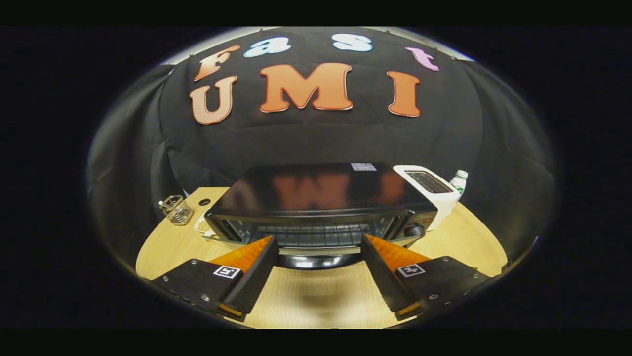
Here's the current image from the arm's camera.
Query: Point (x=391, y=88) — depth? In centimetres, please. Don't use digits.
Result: fifty-three centimetres
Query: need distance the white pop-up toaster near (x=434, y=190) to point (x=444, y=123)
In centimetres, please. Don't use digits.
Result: fifty-seven centimetres
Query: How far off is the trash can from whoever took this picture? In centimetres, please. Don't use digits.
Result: not in this picture
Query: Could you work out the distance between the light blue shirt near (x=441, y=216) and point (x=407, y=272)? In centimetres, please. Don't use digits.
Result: not in this picture
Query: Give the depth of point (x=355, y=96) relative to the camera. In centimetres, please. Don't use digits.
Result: fifty-six centimetres
